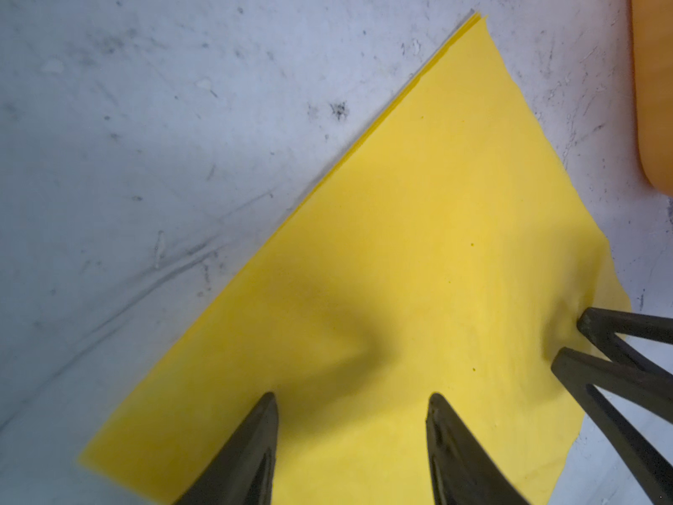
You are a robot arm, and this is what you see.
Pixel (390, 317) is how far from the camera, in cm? Around 11.0 centimeters.
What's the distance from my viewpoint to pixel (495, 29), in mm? Roughly 121 millimeters from the viewpoint.
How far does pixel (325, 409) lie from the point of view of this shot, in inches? Estimated at 4.1 inches.
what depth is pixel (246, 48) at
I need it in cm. It's roughly 9.0 centimeters from the lens.
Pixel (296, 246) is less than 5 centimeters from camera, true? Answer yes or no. No.
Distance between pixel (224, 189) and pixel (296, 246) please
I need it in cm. Straight line: 2.8 centimeters.
